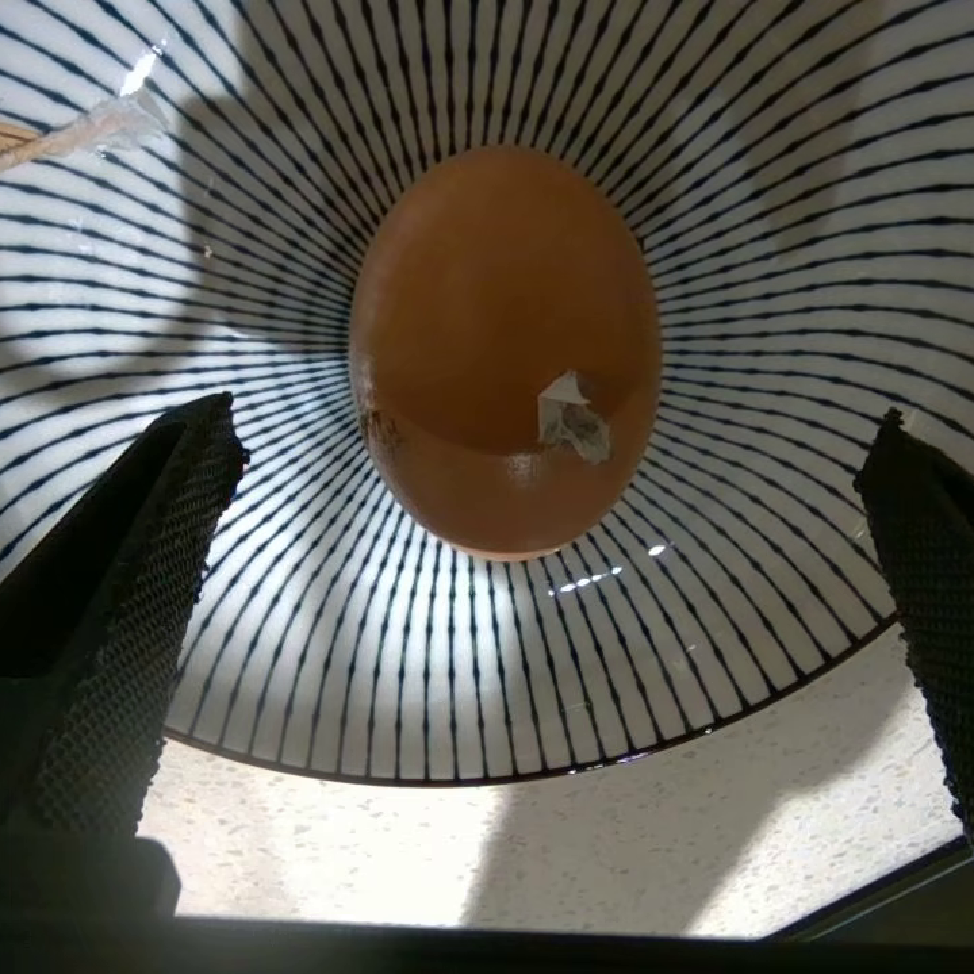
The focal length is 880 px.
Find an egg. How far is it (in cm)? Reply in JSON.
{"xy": [505, 351], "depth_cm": 10.6}
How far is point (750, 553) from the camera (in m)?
0.172
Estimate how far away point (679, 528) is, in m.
0.173
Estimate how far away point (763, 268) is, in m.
0.143
